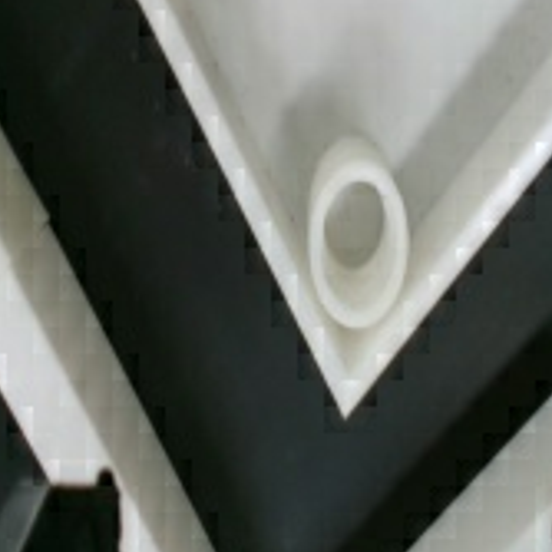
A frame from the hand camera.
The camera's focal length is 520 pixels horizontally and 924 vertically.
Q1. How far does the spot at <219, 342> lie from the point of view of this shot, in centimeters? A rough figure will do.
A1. Its depth is about 21 centimeters.

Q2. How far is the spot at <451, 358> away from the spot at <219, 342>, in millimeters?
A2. About 92 millimeters apart.

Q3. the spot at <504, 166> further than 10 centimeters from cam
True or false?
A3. true

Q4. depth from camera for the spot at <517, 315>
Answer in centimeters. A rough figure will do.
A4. 20 centimeters, roughly.

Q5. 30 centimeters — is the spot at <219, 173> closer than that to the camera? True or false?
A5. true

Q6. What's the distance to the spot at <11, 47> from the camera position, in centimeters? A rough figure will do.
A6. Looks like 19 centimeters.

